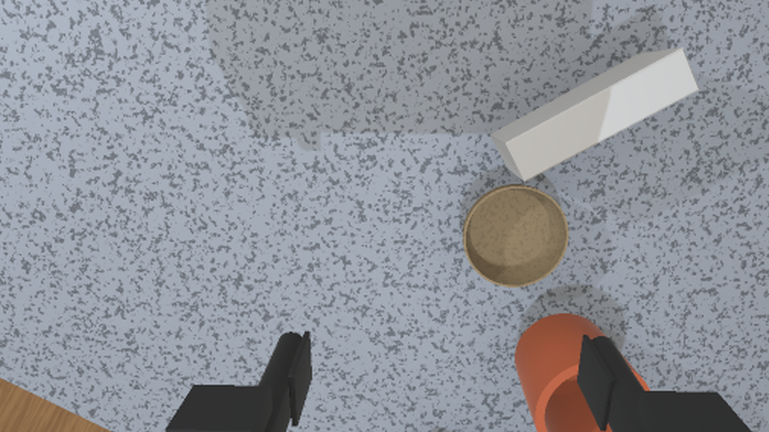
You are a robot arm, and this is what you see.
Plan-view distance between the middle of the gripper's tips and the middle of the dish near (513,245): 0.044 m
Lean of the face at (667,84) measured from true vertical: 90 degrees
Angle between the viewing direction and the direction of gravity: 14 degrees
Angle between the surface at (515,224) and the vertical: 90 degrees
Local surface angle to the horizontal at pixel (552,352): 89 degrees
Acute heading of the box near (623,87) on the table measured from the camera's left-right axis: 29 degrees
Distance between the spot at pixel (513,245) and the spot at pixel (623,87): 0.100 m
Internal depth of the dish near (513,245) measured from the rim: 0.017 m
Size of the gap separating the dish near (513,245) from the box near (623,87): 0.006 m
